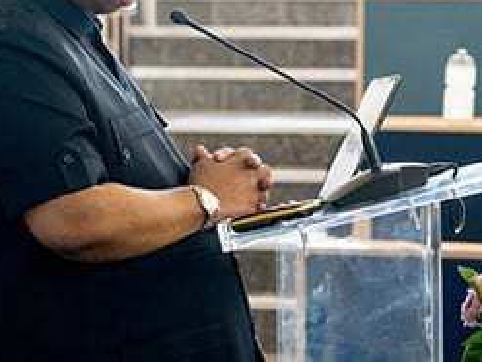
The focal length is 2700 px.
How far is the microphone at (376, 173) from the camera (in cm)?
327.0
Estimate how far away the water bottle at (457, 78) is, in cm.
834.7
